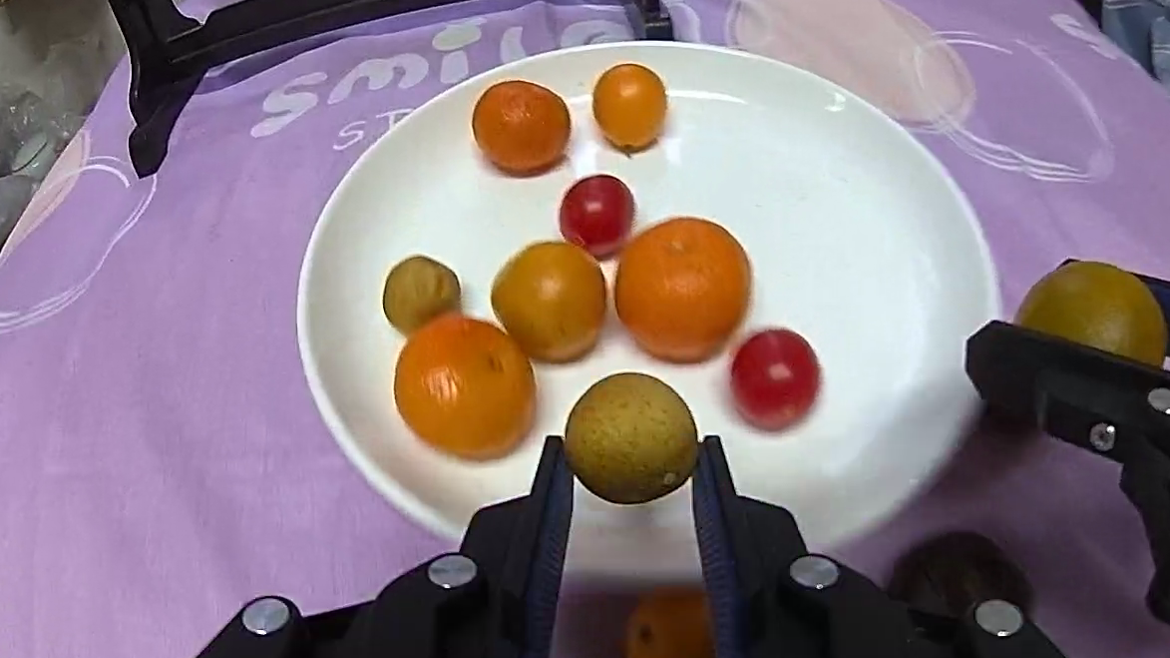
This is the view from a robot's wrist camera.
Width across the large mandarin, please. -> About 1.7in.
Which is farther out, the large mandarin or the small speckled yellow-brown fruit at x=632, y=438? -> The large mandarin.
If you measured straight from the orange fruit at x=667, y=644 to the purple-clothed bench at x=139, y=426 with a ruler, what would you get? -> About 8.7in.
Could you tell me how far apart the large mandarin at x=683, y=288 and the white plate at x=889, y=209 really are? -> About 4.6in.
